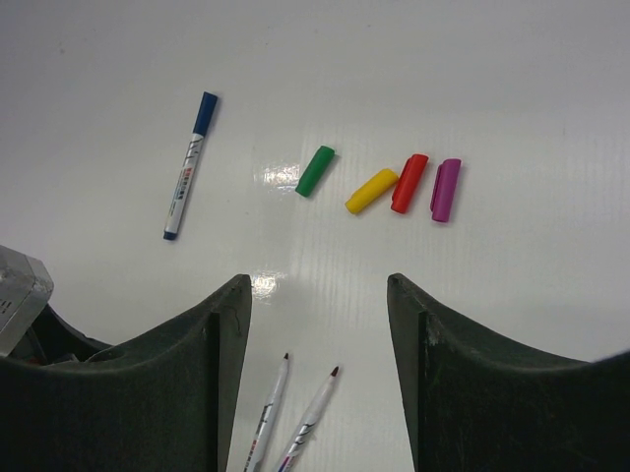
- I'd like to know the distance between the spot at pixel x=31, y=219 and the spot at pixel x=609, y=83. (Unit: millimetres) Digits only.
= 562
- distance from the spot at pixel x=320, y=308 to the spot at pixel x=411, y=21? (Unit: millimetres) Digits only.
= 227
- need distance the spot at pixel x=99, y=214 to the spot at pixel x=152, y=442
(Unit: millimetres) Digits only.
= 393
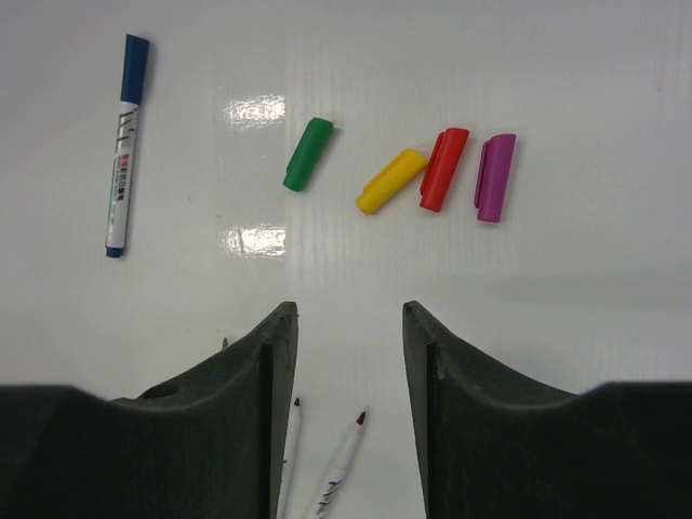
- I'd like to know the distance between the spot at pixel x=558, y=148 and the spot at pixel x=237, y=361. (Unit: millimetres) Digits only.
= 179
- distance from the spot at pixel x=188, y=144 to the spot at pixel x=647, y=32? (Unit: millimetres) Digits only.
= 245
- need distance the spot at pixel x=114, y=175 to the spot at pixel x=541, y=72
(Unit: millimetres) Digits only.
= 255
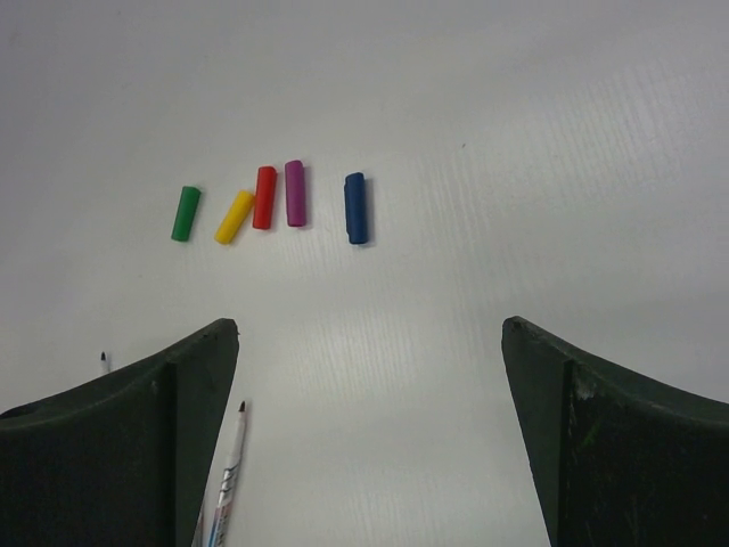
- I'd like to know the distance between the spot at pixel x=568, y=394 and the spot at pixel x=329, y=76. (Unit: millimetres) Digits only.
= 259
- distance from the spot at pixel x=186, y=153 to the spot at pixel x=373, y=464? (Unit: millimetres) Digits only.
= 266
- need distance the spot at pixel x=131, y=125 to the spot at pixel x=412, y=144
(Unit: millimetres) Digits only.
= 261
